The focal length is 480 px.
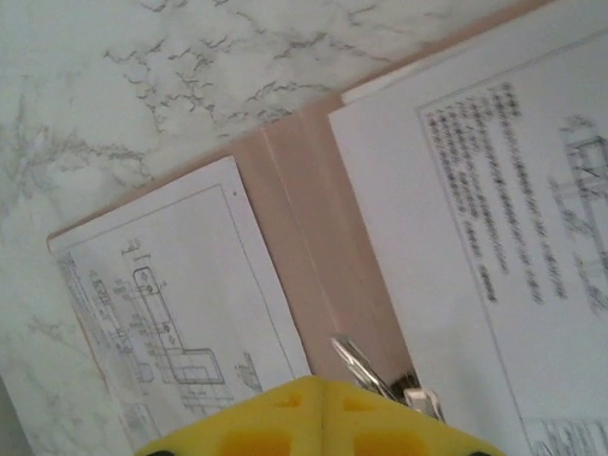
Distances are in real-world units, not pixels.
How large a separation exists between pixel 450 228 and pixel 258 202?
0.279 ft

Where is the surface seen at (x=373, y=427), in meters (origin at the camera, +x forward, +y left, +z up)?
(0.071, -0.011, -0.030)

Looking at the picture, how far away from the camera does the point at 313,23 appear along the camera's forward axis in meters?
0.160

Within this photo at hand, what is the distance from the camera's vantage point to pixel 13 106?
1.044 ft

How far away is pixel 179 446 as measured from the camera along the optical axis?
66 millimetres

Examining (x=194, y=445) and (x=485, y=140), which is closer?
(x=194, y=445)

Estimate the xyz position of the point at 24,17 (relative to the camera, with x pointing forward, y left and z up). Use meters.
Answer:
(0.277, 0.162, 0.123)

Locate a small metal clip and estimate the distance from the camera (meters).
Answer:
[375, 379], 0.176 meters

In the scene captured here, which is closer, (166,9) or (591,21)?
(591,21)

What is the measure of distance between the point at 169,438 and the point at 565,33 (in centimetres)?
12.3

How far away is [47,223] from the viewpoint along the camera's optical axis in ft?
1.107

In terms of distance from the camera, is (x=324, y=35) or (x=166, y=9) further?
(x=166, y=9)

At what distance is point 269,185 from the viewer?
0.635 ft

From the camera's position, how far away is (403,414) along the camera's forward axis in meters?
0.075

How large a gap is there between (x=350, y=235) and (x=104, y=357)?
9.83 inches

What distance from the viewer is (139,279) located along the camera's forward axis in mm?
280

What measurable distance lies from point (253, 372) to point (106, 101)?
0.159m

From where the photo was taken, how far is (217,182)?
209 mm
